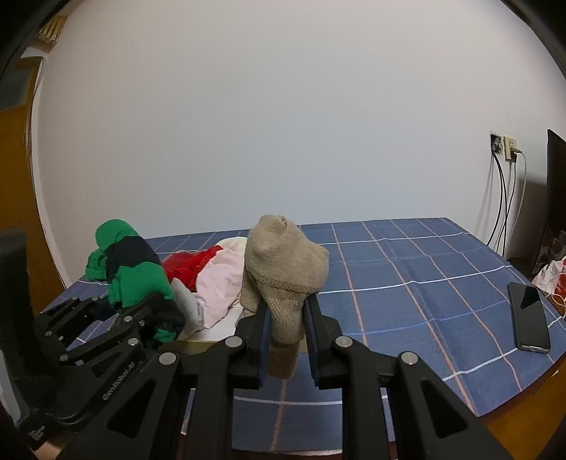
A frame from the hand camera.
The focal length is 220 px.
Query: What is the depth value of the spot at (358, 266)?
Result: 38.9 cm
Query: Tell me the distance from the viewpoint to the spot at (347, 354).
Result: 6.8 cm
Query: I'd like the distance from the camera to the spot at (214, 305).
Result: 27.9 cm
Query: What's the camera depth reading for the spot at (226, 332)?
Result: 26.6 cm
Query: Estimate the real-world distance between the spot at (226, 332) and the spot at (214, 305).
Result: 4.0 cm
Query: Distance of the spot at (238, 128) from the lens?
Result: 52.5 cm
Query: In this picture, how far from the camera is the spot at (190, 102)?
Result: 49.3 cm
